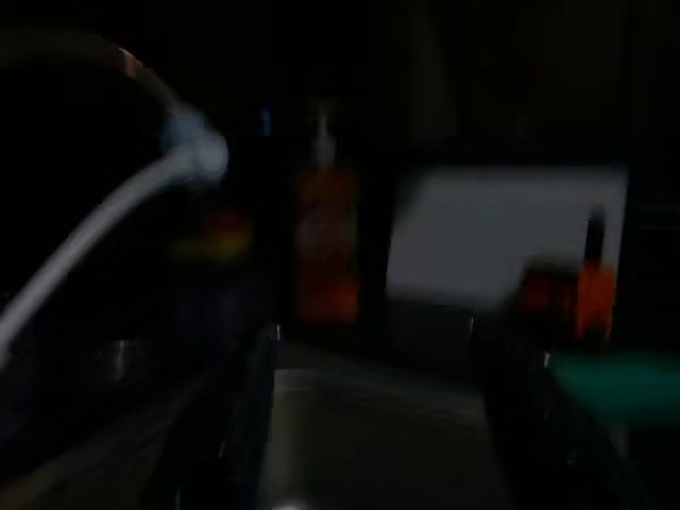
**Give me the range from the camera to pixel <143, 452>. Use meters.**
0.392m

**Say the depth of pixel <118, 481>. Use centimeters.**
37.0cm

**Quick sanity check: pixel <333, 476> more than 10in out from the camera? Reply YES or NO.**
YES

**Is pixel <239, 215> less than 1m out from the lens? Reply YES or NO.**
YES

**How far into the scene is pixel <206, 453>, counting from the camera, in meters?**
0.067m

